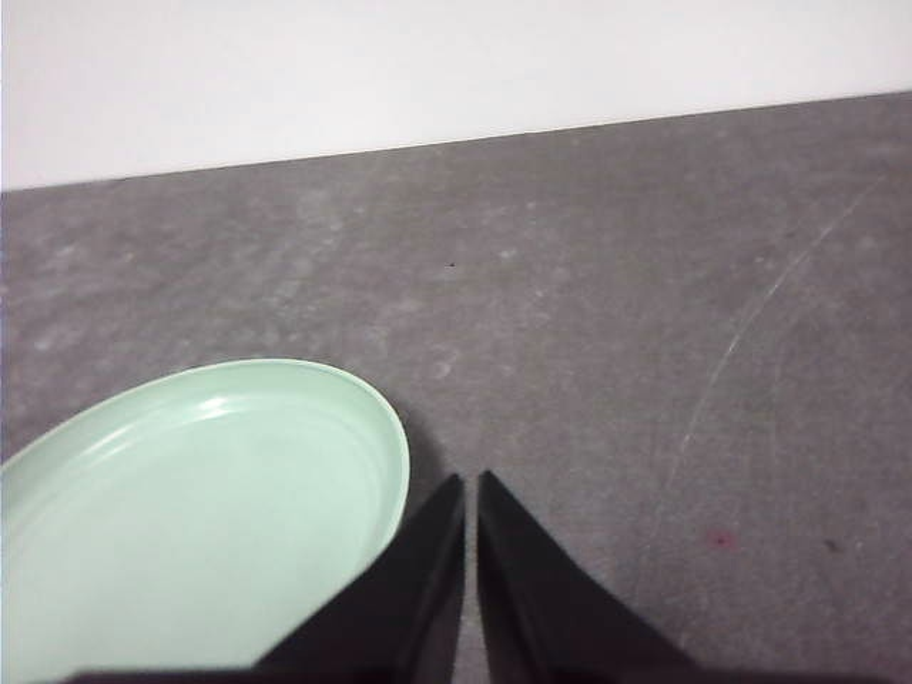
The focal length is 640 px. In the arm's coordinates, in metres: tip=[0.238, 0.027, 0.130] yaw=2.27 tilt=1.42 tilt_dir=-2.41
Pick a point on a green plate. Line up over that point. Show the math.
Green plate: at (185, 513)
Where the gripper would land: below the picture
Error right in the picture ~ -0.153 m
Error up in the picture ~ 0.123 m
Picture right, in the arm's axes = (cos(yaw), sin(yaw)) = (cos(2.27), sin(2.27)) = (-0.644, 0.765)
Picture up, in the arm's axes = (-sin(yaw), cos(yaw)) = (-0.765, -0.644)
Move = error right * picture right + error up * picture up = -0.153 * (-0.644, 0.765) + 0.123 * (-0.765, -0.644) = (0.004, -0.196) m
New position = tip + move = (0.238, 0.027) + (0.004, -0.196) = (0.242, -0.169) m
Length of the move = sqrt(0.004**2 + (-0.196)**2) = 0.196 m
Lined up to begin with (within 0.02 m)? 0.196 >= 0.02, so no
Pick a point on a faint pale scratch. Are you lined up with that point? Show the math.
Faint pale scratch: at (736, 341)
Where the gripper would land: below the picture
Error right in the picture ~ 0.123 m
Error up in the picture ~ 0.208 m
Picture right, in the arm's axes = (cos(yaw), sin(yaw)) = (cos(2.27), sin(2.27)) = (-0.644, 0.765)
Picture up, in the arm's axes = (-sin(yaw), cos(yaw)) = (-0.765, -0.644)
Move = error right * picture right + error up * picture up = 0.123 * (-0.644, 0.765) + 0.208 * (-0.765, -0.644) = (-0.238, -0.040) m
New position = tip + move = (0.238, 0.027) + (-0.238, -0.040) = (0.000, -0.013) m
Length of the move = sqrt((-0.238)**2 + (-0.040)**2) = 0.241 m
Lined up (within 0.02 m)? 0.241 >= 0.02, so no
